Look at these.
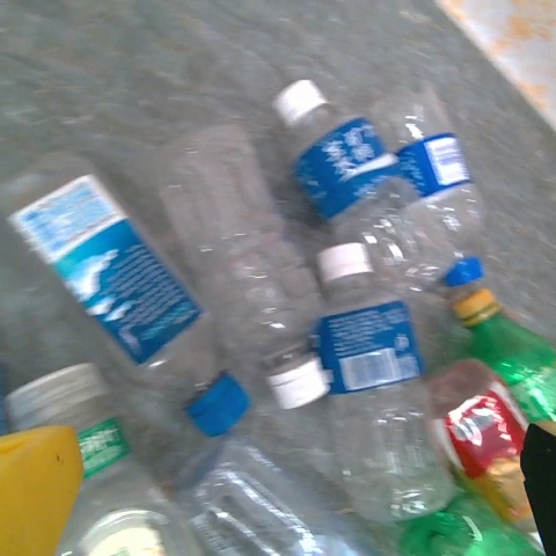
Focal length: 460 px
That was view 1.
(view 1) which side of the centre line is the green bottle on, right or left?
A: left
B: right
B
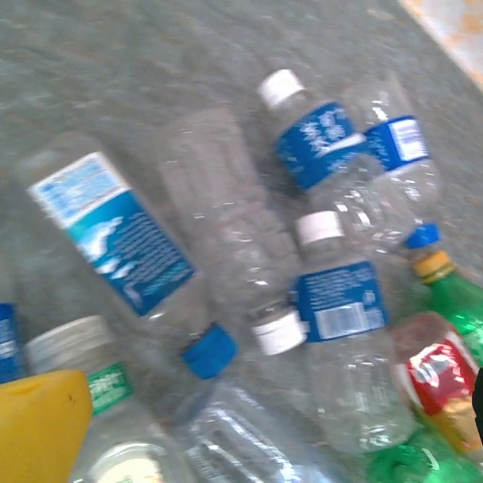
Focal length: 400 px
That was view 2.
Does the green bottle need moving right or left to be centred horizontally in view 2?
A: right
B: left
B
